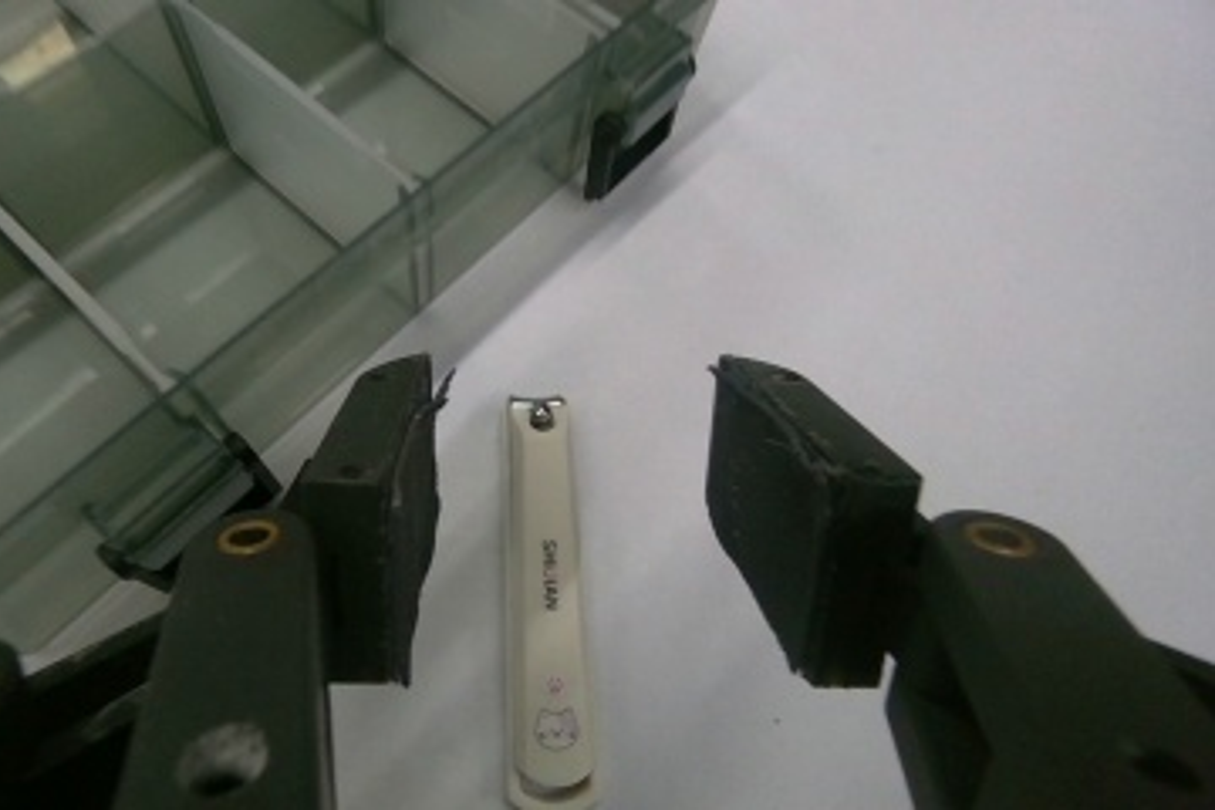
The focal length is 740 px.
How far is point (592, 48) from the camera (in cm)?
13.0
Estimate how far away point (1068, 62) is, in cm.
19.4
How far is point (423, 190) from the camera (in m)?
0.12
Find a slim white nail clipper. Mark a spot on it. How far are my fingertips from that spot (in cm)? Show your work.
Where the fingertips would meet: pixel (562, 453), depth ≈ 11.4 cm
Slim white nail clipper: pixel (551, 700), depth ≈ 11.9 cm
Forward = object depth - fingertip depth = 11.9 - 11.4 = 0.5 cm
Right of the fingertips ≈ -0.1 cm
Down from the fingertips ≈ 4.1 cm
Total distance = sqrt(forward^2 + right^2 + down^2) = sqrt(0.5^2 + (-0.1)^2 + 4.1^2) = 4.1 cm
